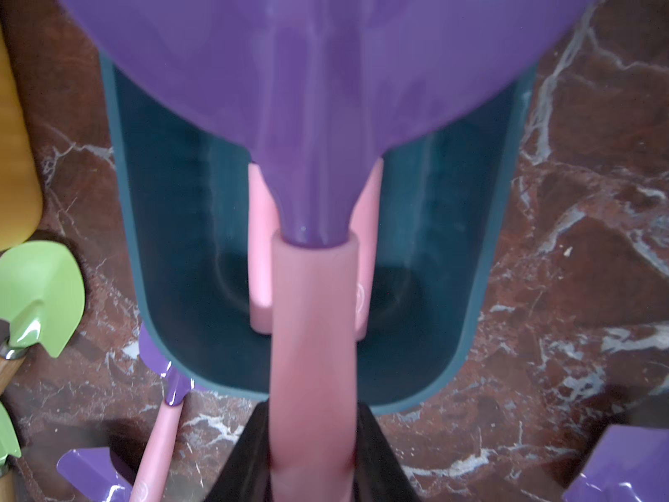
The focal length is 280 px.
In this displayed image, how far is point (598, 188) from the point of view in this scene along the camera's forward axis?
6.98 inches

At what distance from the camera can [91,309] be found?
0.716 ft

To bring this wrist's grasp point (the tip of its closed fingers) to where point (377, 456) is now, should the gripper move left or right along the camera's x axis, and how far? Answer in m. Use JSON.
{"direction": "right", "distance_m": 0.018}

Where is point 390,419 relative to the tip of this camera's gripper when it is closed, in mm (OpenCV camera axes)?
(52, 74, 134)

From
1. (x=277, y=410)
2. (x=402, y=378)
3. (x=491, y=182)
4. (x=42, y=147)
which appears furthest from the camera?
(x=42, y=147)

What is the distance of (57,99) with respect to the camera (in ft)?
0.576

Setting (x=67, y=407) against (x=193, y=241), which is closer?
(x=193, y=241)

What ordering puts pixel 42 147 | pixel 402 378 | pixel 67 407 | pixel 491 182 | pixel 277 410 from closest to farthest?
pixel 277 410
pixel 491 182
pixel 402 378
pixel 42 147
pixel 67 407

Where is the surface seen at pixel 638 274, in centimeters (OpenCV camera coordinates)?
(18.4, 1.3, 18.9)

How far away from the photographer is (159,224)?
0.463ft

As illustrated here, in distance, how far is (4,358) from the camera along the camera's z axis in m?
0.213

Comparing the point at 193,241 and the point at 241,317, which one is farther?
the point at 241,317

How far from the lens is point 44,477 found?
277 mm

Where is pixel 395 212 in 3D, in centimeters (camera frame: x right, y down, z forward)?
(3.8, -2.3, 18.3)

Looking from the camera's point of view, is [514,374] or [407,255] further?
[514,374]

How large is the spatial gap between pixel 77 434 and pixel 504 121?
0.411 meters

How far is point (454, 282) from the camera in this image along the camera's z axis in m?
0.147

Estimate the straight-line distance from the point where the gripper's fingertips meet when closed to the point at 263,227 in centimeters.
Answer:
9.8

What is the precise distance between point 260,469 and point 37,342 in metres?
0.301

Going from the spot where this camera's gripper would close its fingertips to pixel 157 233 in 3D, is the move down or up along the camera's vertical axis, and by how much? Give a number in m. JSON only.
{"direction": "up", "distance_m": 0.060}

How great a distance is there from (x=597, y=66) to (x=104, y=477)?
1.536 feet

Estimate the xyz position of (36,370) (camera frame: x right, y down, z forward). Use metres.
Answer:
(-0.279, 0.104, 0.239)

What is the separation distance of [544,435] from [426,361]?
0.144m

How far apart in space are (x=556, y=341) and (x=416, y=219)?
125 millimetres

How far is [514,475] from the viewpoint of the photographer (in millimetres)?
235

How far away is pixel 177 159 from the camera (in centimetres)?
14.9

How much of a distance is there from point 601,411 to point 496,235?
189 mm
